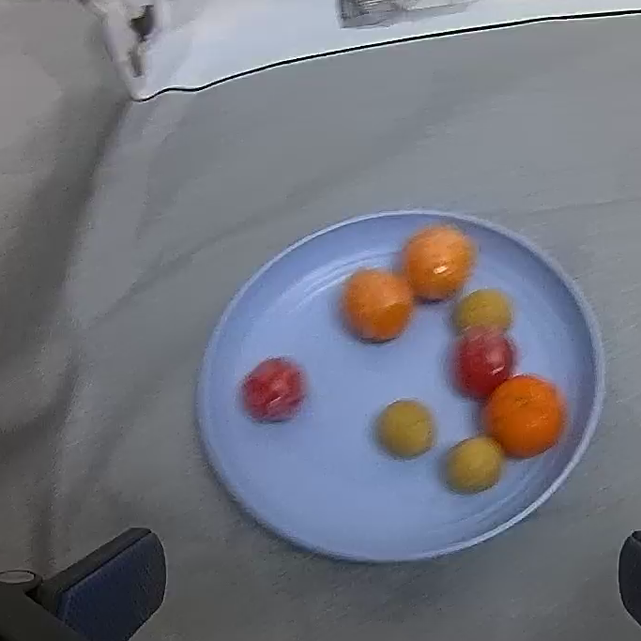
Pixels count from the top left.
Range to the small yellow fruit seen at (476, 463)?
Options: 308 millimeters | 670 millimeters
308 millimeters
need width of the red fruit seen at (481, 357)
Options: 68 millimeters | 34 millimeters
34 millimeters
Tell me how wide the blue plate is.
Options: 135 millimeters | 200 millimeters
200 millimeters
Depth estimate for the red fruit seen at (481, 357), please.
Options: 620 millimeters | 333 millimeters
333 millimeters
